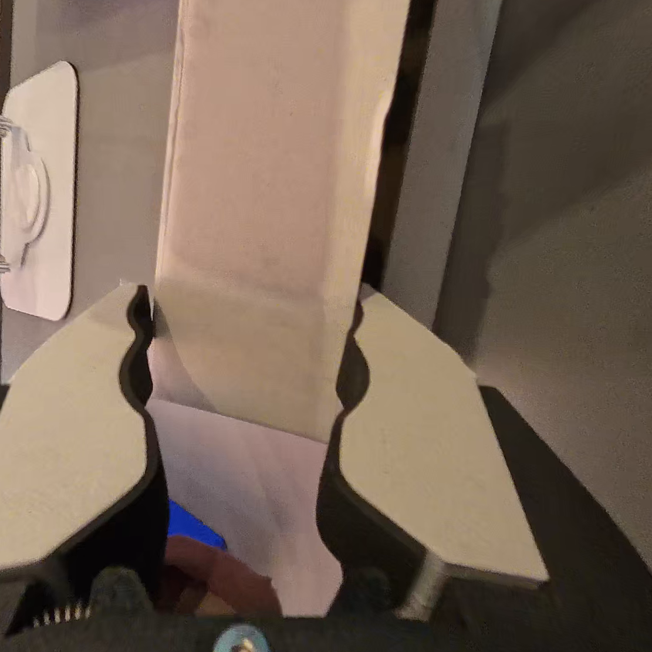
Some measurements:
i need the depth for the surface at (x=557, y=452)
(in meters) 0.184 m
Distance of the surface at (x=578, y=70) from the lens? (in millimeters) 176 mm
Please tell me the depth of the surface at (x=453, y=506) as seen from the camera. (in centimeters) 7.2 cm
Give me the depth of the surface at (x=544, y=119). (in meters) 0.182 m
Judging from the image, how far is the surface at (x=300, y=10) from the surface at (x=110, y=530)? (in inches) 4.4 in
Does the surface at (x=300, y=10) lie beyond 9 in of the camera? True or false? false
